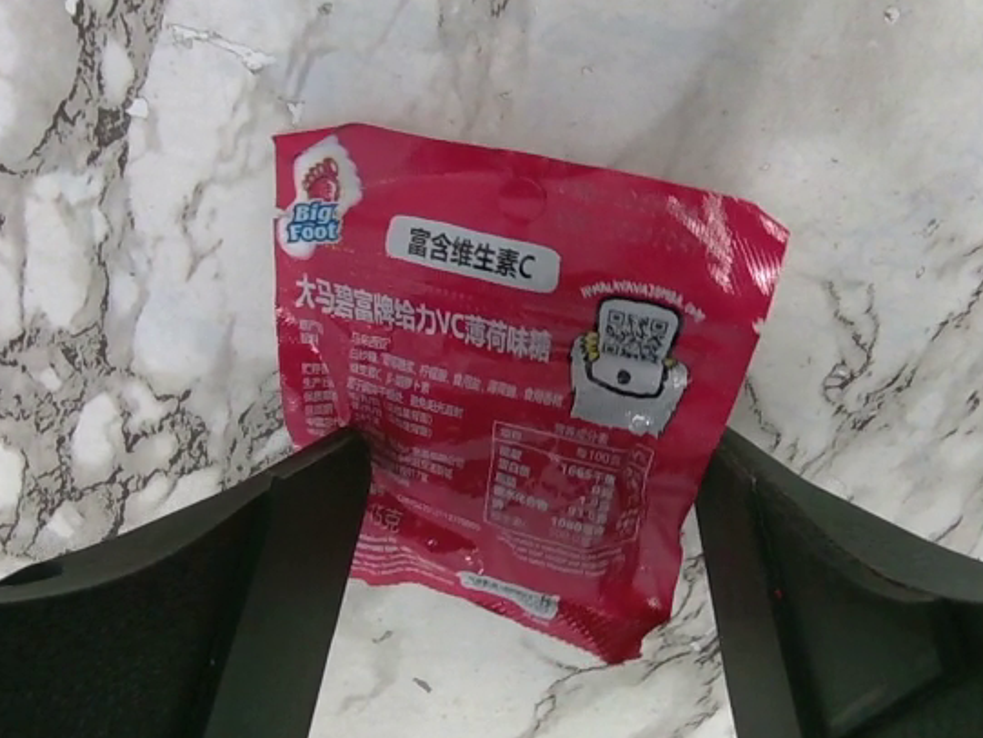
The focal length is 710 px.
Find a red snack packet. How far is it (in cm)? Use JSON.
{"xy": [529, 324], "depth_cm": 11.5}
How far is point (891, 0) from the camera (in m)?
0.113
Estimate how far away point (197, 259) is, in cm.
13.5
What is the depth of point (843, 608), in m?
0.074
